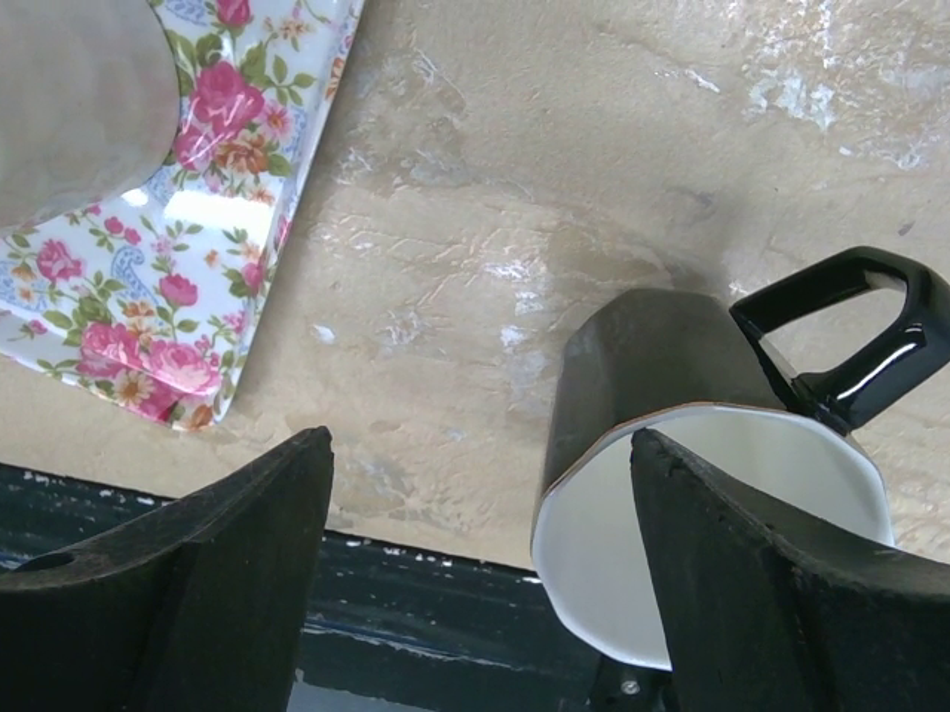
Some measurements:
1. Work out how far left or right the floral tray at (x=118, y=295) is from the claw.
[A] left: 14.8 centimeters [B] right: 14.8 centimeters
A
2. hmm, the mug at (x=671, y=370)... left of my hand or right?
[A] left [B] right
B
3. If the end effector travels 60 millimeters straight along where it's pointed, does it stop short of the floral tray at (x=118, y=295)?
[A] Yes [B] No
A
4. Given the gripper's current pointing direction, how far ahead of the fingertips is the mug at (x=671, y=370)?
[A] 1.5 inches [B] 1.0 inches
B
